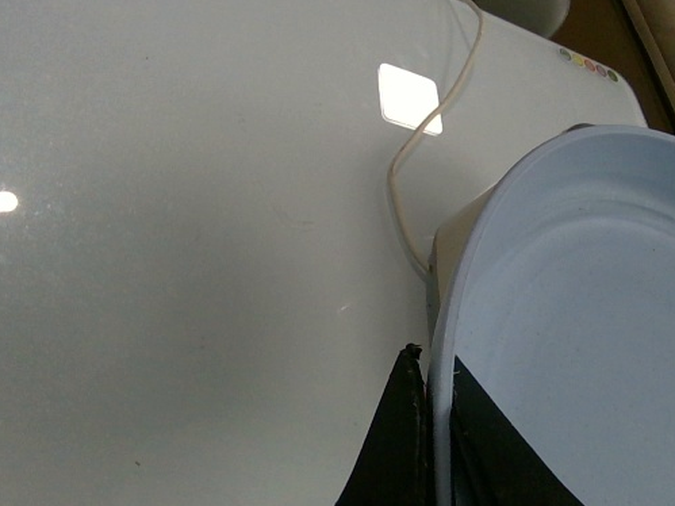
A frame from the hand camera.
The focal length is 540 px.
> Less than 8 cm from the camera: is that where the plate at column 632, row 351 is? (yes/no)
no
> Which sits further from the lens, the spot at pixel column 244, row 257 or the spot at pixel column 27, row 379?
the spot at pixel column 244, row 257
> So is the spot at pixel column 175, row 486 further from the camera than 20 cm, would you say? (yes/no)
yes
> Straight-line distance, the spot at pixel column 37, row 46 to the plate at column 632, row 351?
approximately 45.1 cm
> Between the spot at pixel column 175, row 436 and the spot at pixel column 37, row 46, what's closest to the camera?
the spot at pixel column 175, row 436
